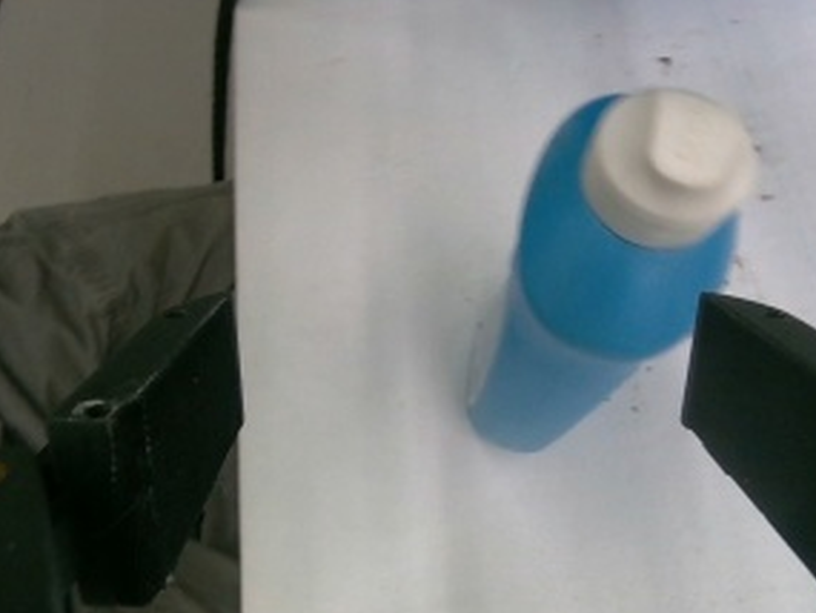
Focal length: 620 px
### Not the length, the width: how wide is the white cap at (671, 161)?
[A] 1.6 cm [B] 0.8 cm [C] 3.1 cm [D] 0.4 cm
[C]

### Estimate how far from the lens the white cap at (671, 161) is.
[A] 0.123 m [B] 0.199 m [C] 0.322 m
[A]

